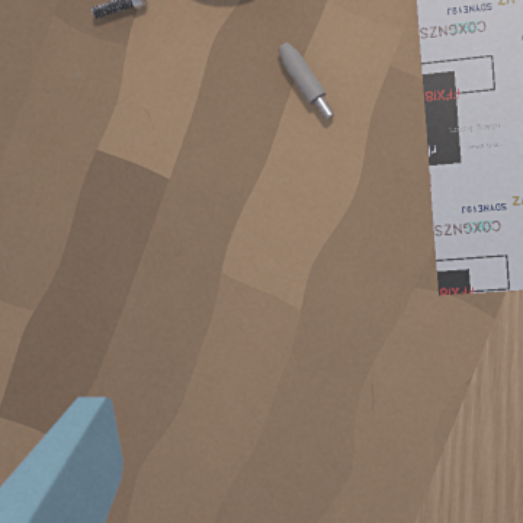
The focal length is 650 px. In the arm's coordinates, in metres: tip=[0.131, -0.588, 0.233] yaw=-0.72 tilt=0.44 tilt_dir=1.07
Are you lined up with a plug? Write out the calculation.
Plug: at (305, 79)
Spot straight below the gripper: (390, 305)
Gap right in the picture ≈ -0.040 m
Gap up in the picture ≈ 0.106 m
Picture right, in the arm's axes = (cos(yaw), sin(yaw)) = (cos(-0.72), sin(-0.72)) = (0.752, -0.659)
Picture up, in the arm's axes = (-sin(yaw), cos(yaw)) = (0.659, 0.752)
Move = gap right · picture right + gap up · picture up = -0.040 · (0.752, -0.659) + 0.106 · (0.659, 0.752) = (0.040, 0.106) m
Goal = tip + move = (0.131, -0.588) + (0.040, 0.106) = (0.171, -0.482) m
Distance to move = √(0.040² + 0.106²) = 0.113 m
Lined up (within 0.02 m)? 0.113 ≥ 0.02, so no
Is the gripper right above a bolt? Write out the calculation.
Bolt: at (116, 6)
Spot straight below the gripper: (390, 305)
Gap right in the picture ≈ -0.134 m
Gap up in the picture ≈ 0.145 m
Picture right, in the arm's axes = (cos(yaw), sin(yaw)) = (cos(-0.72), sin(-0.72)) = (0.752, -0.659)
Picture up, in the arm's axes = (-sin(yaw), cos(yaw)) = (0.659, 0.752)
Move = gap right · picture right + gap up · picture up = -0.134 · (0.752, -0.659) + 0.145 · (0.659, 0.752) = (-0.005, 0.197) m
Goal = tip + move = (0.131, -0.588) + (-0.005, 0.197) = (0.126, -0.391) m
Distance to move = √((-0.005)² + 0.197²) = 0.197 m
Lined up (within 0.02 m)? 0.197 ≥ 0.02, so no
